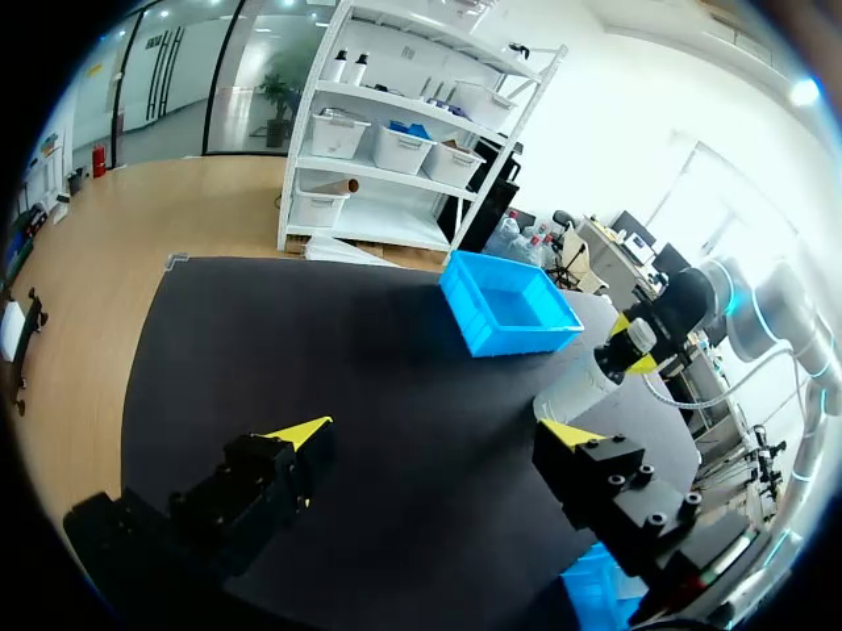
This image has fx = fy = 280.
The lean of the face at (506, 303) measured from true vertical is 89°.
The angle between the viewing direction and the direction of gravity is 49°.
